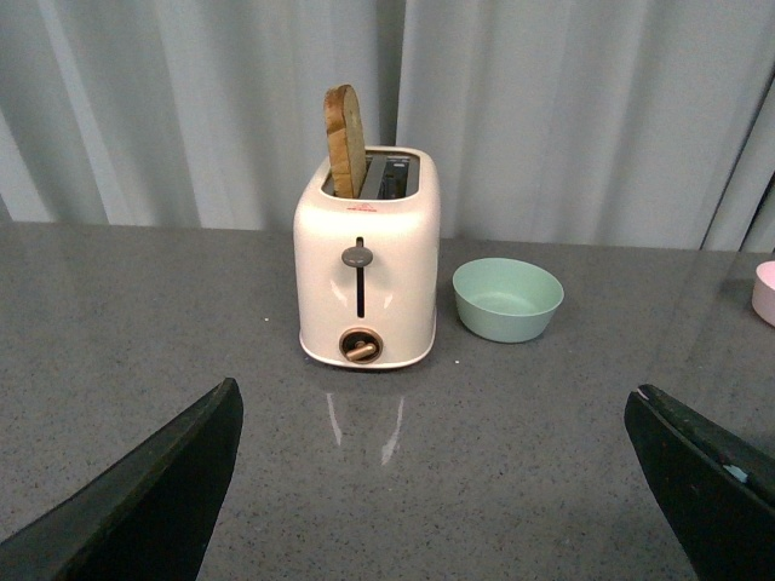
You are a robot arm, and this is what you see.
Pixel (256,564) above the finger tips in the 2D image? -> No.
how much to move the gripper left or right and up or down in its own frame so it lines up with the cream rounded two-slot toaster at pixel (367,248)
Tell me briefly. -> Go 2.4 centimeters to the left and 8.7 centimeters down.
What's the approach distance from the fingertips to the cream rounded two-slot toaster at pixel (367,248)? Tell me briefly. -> Approximately 26.9 centimeters.
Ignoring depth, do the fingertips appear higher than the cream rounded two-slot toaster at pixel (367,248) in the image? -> No.
